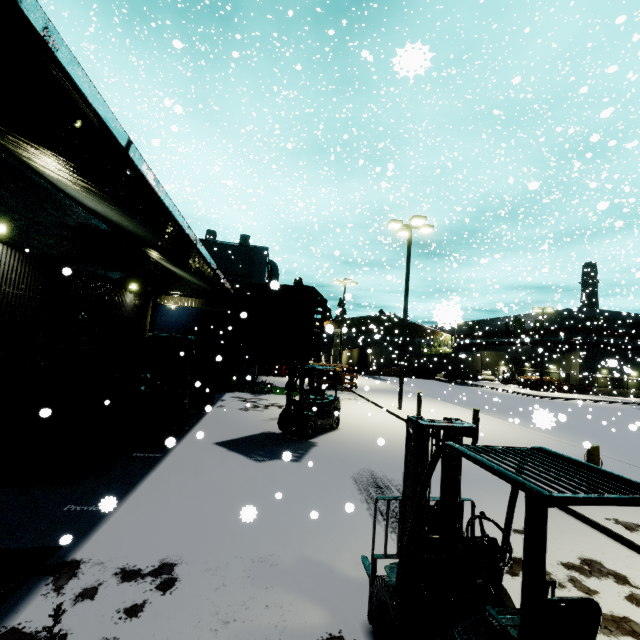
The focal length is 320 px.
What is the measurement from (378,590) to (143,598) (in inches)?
98.9

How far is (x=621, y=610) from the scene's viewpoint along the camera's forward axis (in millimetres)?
3861

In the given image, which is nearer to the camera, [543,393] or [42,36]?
[42,36]

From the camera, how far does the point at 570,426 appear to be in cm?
1722

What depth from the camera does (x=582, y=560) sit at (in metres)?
4.82

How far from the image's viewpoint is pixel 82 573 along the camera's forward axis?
3732 mm

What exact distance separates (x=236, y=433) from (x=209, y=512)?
4.92 meters

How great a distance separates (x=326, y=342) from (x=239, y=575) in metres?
28.5

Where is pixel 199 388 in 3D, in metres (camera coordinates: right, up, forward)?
(-5.04, -2.86, 13.38)

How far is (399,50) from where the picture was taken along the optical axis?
1.50 metres

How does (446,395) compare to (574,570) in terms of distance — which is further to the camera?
(446,395)

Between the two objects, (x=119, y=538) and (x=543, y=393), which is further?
(x=543, y=393)

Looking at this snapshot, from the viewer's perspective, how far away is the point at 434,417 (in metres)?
15.0

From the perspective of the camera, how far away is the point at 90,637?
2.95m

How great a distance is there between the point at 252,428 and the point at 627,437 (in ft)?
58.6

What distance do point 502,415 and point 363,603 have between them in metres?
18.8

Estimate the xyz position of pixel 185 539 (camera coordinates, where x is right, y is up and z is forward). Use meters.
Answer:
(-1.90, -3.11, 4.53)

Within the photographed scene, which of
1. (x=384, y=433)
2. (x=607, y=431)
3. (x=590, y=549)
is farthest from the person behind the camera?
(x=607, y=431)

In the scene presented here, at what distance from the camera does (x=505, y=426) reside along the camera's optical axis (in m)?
14.2

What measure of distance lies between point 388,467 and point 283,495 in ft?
10.5

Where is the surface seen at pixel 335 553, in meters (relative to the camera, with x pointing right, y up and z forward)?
(0.22, -3.27, 4.48)

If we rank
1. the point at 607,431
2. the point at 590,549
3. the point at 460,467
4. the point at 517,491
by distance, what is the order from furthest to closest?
the point at 607,431
the point at 590,549
the point at 460,467
the point at 517,491

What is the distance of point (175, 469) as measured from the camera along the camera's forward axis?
6.93 meters
